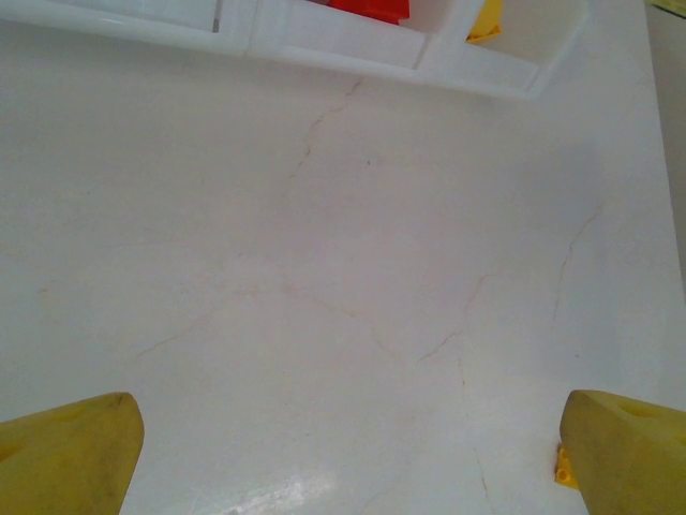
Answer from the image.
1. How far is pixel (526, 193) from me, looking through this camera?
The z-distance from the camera to pixel (526, 193) is 0.363 m.
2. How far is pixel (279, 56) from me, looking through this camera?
The z-distance from the camera to pixel (279, 56) is 0.202 m.
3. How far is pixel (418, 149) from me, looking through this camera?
The z-distance from the camera to pixel (418, 149) is 0.293 m.
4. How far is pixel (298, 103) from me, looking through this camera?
The z-distance from the camera to pixel (298, 103) is 0.241 m.
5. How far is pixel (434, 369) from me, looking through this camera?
The z-distance from the camera to pixel (434, 369) is 0.280 m.
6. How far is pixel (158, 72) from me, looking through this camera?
The z-distance from the camera to pixel (158, 72) is 0.199 m.
